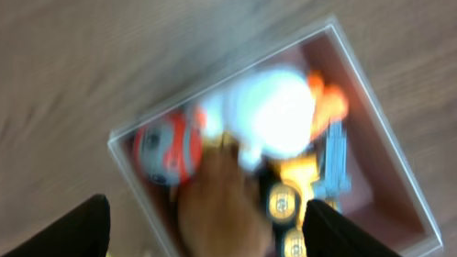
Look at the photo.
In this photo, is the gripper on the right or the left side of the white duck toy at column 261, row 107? left
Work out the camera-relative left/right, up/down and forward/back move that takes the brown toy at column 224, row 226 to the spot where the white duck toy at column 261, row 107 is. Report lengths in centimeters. 3.2 to the right, then 9.7 up, then 1.1 forward
